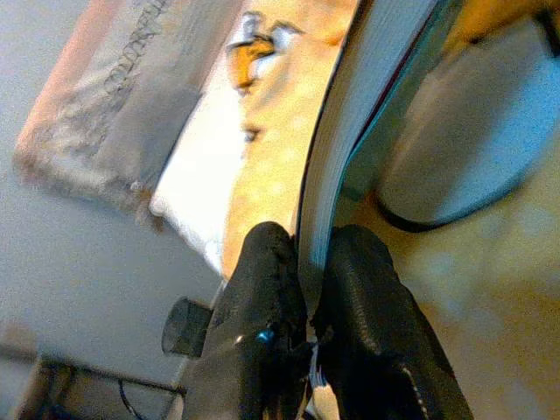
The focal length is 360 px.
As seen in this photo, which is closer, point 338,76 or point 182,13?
point 338,76

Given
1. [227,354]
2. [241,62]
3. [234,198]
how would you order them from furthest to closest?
[241,62] → [234,198] → [227,354]

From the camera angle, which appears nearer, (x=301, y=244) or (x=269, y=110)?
(x=301, y=244)

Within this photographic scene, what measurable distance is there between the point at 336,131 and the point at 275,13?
34.8cm

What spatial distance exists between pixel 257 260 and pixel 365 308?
0.023 meters

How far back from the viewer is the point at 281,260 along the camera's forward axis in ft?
0.238

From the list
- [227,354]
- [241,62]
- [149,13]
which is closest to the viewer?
[227,354]

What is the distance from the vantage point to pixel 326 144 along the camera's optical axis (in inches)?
2.72

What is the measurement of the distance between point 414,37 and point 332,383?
2.65 inches

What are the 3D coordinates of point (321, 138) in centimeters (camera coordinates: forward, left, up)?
(6.9, -0.8, 1.3)

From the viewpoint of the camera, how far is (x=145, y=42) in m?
1.119

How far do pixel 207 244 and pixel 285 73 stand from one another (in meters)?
0.334

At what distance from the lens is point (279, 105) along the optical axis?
0.294 metres

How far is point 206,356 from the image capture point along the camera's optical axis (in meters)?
0.064

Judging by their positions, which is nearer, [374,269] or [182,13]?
[374,269]

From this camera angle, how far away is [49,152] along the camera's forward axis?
1.117m

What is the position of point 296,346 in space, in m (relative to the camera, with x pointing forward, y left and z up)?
(0.064, -0.003, -0.026)

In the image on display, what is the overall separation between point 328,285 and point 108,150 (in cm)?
119.4

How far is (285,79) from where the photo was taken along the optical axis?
300mm

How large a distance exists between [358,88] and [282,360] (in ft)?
0.166

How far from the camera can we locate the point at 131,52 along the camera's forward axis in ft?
3.652

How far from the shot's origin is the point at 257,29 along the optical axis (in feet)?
1.279

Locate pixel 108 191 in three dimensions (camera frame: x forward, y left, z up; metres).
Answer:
(1.138, 0.550, 0.046)
